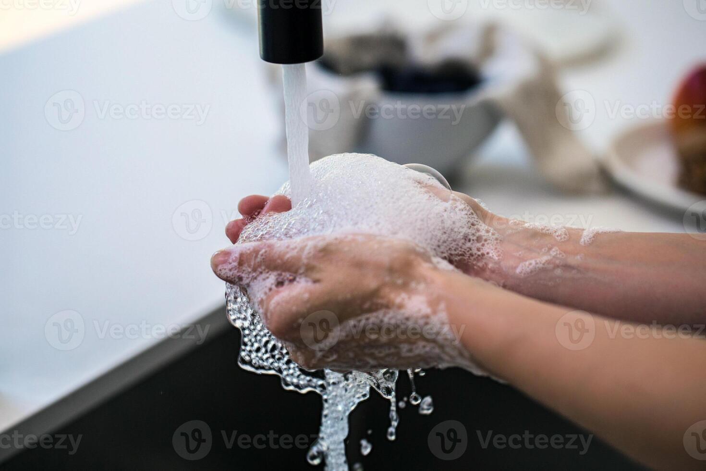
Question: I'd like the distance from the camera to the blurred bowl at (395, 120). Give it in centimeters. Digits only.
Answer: 99.7

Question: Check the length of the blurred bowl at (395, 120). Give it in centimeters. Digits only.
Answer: 17.0

